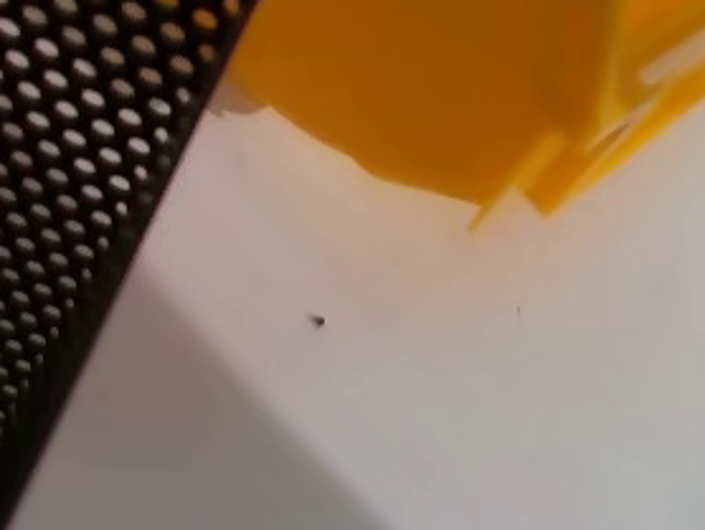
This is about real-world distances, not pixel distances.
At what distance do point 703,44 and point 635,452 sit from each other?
69mm

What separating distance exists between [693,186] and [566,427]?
6.7 cm

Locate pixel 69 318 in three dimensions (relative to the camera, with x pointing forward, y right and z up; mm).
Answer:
(156, -28, -5)

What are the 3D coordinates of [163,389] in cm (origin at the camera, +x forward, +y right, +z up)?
(21.9, -2.6, -1.8)

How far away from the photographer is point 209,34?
12.4 centimetres

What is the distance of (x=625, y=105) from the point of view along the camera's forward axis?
196 millimetres

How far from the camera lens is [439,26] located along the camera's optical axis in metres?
0.207

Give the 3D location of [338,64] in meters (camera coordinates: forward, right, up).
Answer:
(0.227, -0.002, 0.029)

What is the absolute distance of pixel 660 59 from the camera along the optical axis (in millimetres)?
201

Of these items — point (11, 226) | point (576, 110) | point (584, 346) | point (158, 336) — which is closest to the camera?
point (11, 226)

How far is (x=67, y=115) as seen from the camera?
0.136m

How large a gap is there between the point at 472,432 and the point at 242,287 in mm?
42

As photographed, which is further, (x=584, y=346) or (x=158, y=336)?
(x=584, y=346)

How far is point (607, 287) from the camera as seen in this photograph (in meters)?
0.265

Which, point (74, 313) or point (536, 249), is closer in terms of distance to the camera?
point (74, 313)

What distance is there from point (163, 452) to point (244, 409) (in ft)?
0.048

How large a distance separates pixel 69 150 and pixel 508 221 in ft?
0.444

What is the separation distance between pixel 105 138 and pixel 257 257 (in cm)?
10.2

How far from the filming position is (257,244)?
0.240m

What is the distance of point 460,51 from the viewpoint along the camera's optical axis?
20.7 centimetres

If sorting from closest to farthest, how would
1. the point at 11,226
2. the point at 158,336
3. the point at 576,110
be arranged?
the point at 11,226 < the point at 576,110 < the point at 158,336

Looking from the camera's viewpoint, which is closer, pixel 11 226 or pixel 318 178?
pixel 11 226

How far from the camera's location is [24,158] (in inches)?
5.57
